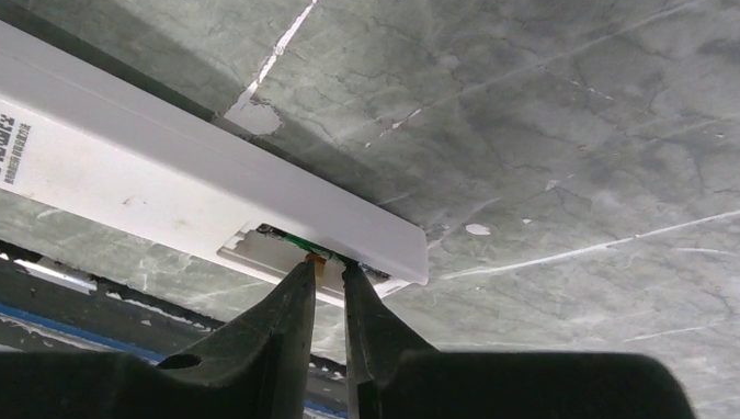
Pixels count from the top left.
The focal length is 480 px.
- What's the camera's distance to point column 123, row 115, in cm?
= 10.5
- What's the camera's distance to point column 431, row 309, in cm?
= 20.4
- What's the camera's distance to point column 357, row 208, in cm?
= 14.0
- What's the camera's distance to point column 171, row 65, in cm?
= 11.5
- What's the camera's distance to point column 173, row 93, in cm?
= 12.2
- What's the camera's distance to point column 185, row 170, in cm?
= 11.0
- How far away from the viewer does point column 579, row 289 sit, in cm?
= 18.3
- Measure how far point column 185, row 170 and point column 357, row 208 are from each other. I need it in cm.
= 5.1
